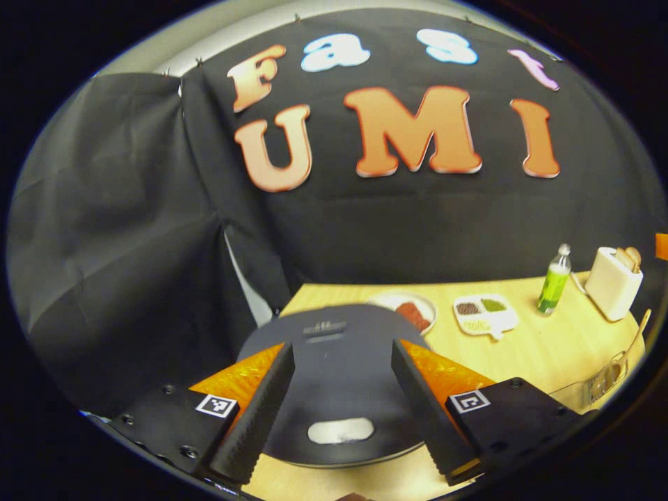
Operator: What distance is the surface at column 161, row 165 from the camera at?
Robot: 57.9 centimeters
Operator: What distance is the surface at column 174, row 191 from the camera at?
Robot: 64.4 centimeters
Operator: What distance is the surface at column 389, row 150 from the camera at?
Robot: 53.1 centimeters
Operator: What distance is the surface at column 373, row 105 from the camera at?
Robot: 48.4 centimeters
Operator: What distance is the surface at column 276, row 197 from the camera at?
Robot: 73.1 centimeters
